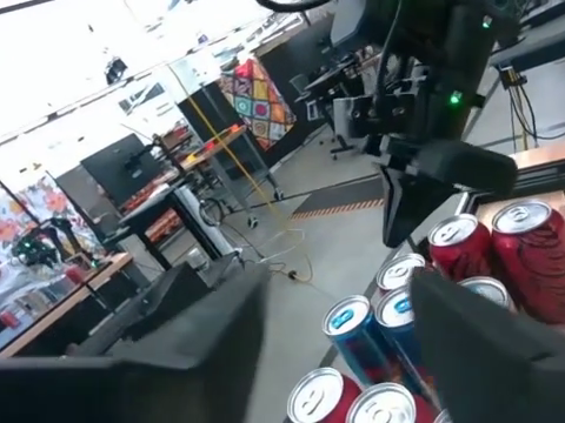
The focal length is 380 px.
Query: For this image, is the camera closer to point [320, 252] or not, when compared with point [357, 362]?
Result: Nope
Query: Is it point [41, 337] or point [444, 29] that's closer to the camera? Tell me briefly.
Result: Should be point [444, 29].
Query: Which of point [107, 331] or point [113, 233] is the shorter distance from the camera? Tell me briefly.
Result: Point [107, 331] sits closer.
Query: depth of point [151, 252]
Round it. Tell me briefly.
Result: 3.3 metres or so.
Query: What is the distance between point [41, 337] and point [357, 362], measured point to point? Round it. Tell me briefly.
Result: Close to 2.8 metres.
